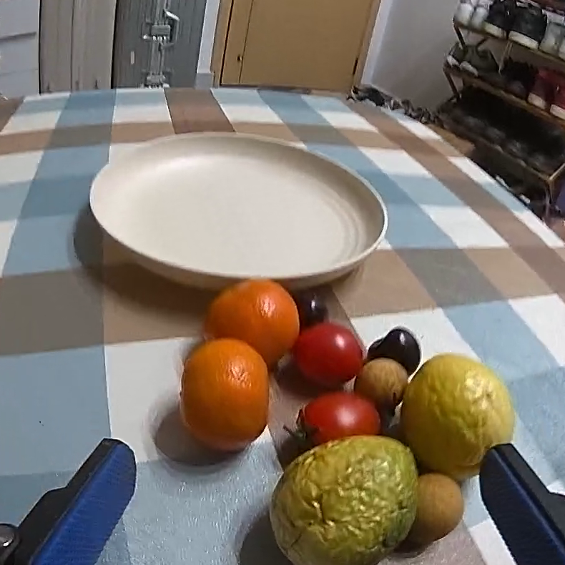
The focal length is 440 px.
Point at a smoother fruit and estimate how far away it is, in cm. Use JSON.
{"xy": [224, 392], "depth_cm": 14.8}
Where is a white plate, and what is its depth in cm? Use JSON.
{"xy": [204, 208], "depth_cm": 29.6}
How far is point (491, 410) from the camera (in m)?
0.154
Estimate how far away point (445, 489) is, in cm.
14.7
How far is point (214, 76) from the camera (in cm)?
210.7
